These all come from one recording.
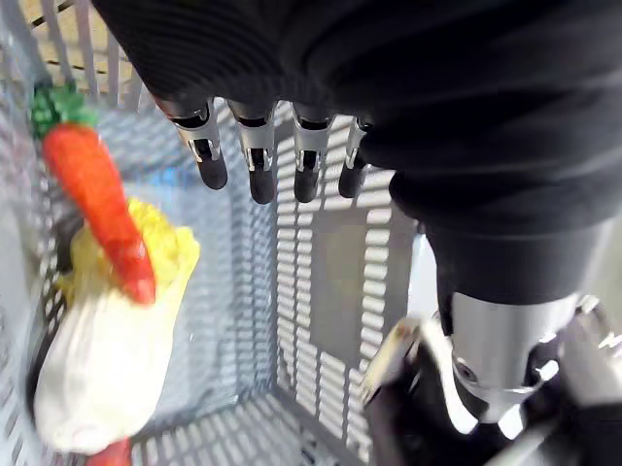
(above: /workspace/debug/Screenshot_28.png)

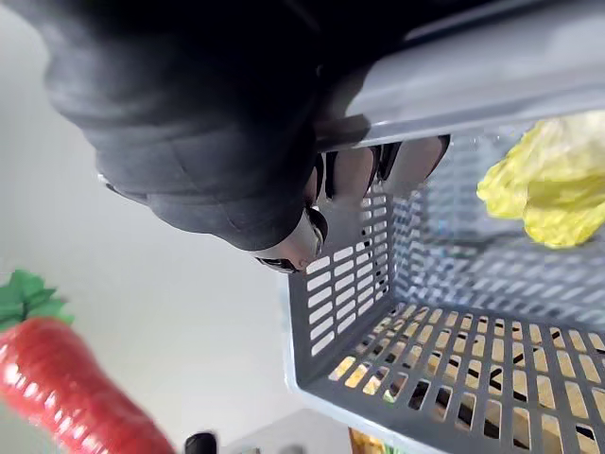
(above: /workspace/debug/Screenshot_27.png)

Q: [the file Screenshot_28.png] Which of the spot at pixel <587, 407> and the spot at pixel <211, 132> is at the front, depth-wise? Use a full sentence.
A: For the spot at pixel <587, 407> versus the spot at pixel <211, 132>, closer to the camera is the spot at pixel <587, 407>.
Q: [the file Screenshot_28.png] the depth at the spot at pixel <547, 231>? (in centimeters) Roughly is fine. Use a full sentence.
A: The spot at pixel <547, 231> is at a depth of 6 centimeters.
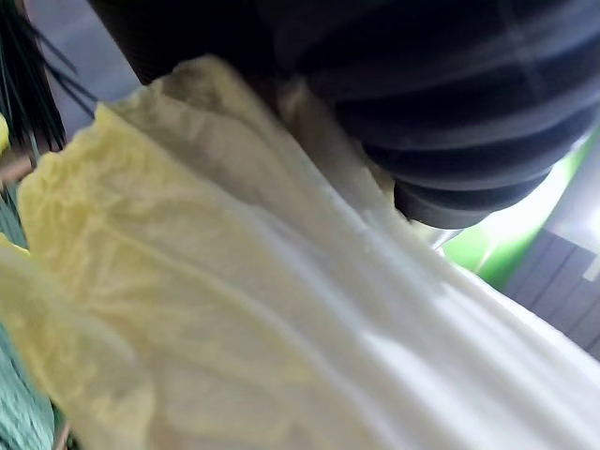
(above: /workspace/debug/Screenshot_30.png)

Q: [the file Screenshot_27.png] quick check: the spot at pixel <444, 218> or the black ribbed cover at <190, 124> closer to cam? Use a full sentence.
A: Comparing the spot at pixel <444, 218> with the black ribbed cover at <190, 124>, the nearer to the camera is the black ribbed cover at <190, 124>.
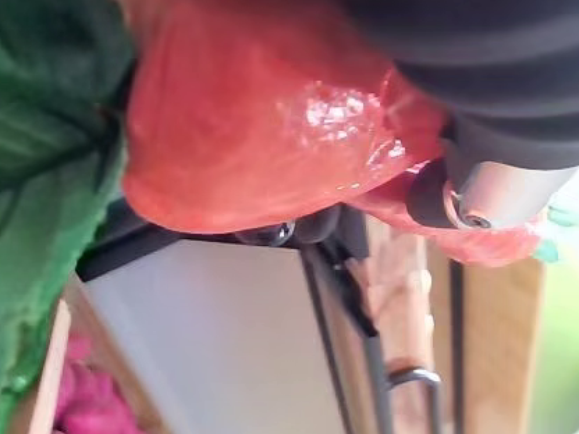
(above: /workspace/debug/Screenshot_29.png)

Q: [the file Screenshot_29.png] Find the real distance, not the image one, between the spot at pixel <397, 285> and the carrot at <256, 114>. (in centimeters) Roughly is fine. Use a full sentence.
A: distance from the spot at pixel <397, 285> to the carrot at <256, 114> is roughly 43 centimeters
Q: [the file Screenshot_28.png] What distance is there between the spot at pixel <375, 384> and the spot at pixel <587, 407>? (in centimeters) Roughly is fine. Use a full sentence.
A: Taking depth into account, the spot at pixel <375, 384> and the spot at pixel <587, 407> are 7 centimeters apart.
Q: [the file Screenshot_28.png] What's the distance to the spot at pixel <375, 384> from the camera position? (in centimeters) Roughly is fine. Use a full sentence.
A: In camera coordinates, the spot at pixel <375, 384> has a depth of 13 centimeters.
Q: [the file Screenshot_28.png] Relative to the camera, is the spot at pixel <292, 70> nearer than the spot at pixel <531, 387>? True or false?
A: true
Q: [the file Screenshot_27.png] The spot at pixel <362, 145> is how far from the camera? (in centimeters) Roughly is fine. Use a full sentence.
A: In camera coordinates, the spot at pixel <362, 145> has a depth of 8 centimeters.
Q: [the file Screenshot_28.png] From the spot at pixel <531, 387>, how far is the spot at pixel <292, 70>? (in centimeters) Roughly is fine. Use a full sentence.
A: The 3D distance between the spot at pixel <531, 387> and the spot at pixel <292, 70> comes to 12 centimeters.
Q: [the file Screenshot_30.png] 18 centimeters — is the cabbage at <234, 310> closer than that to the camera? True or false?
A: true
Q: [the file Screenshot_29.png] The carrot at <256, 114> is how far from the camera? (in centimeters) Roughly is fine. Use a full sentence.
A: The camera is separated from the carrot at <256, 114> by 7 centimeters.
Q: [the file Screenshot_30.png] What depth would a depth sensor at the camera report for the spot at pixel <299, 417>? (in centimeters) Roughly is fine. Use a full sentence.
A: In camera coordinates, the spot at pixel <299, 417> has a depth of 7 centimeters.
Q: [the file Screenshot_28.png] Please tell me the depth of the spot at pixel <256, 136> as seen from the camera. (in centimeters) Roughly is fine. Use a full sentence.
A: The spot at pixel <256, 136> is at a depth of 15 centimeters.
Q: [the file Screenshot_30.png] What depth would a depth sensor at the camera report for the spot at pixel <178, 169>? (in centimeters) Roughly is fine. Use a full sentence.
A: The distance between the lens and the spot at pixel <178, 169> is 9 centimeters.
